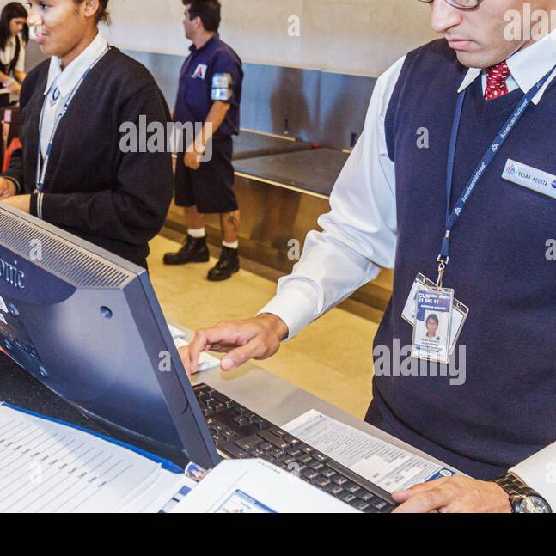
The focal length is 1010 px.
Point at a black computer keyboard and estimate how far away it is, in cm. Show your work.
Pixel: (284, 451)
Edge pixels: (192, 388), (392, 510)
Size in the image = √((392 − 192)² + (510 − 388)²) = 234 px
Real size ≈ 24.3 cm
Distance = focal length × real size ÷ size in the image = 1010 × 24.3 ÷ 234 = 104.9 cm
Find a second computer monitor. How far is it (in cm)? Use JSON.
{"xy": [75, 322], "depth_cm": 88.3}
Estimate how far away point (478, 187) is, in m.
1.197
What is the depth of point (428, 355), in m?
1.210
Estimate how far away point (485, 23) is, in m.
1.120
